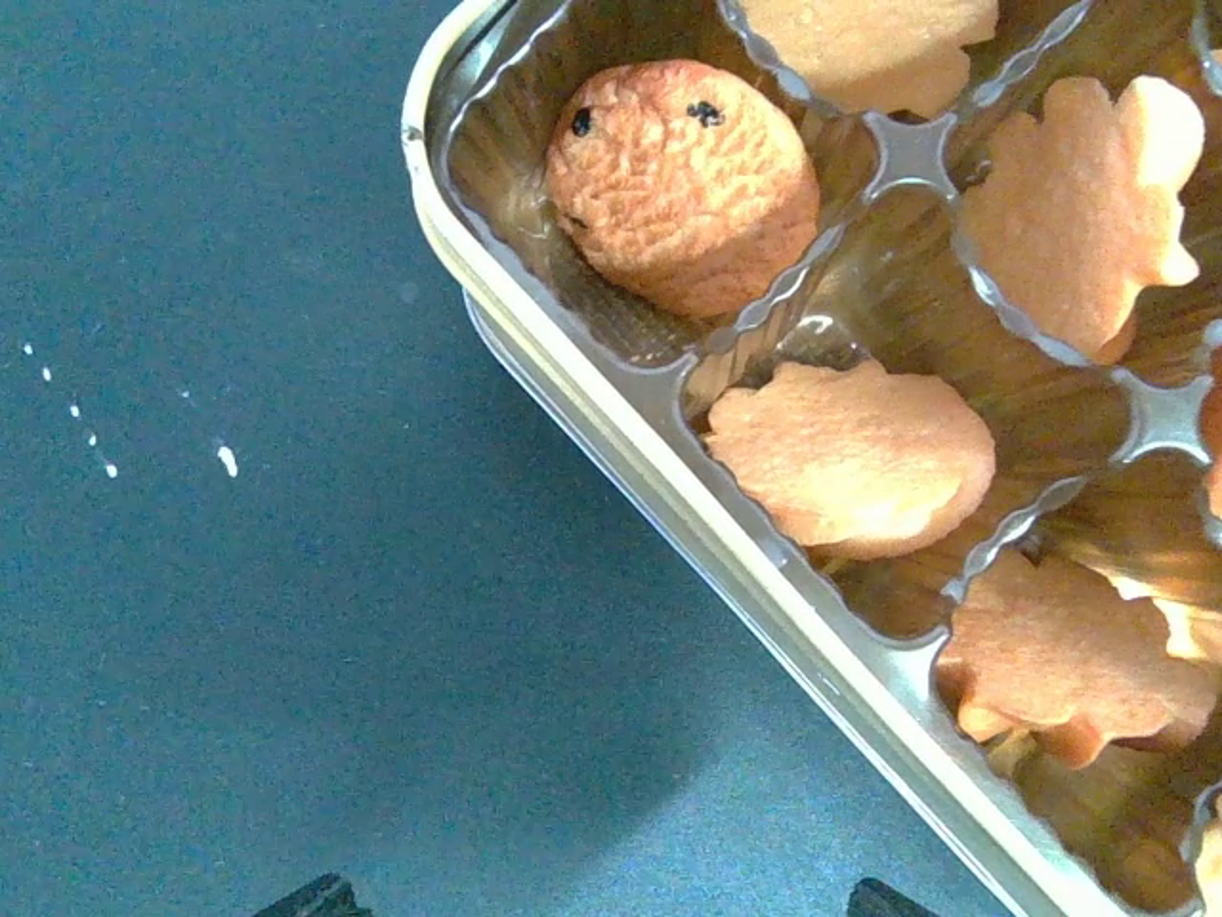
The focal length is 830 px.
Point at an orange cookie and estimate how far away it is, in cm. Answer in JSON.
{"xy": [682, 190], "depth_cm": 11.4}
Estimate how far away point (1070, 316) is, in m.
0.113
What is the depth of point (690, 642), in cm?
14.5
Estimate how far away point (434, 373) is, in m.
0.147
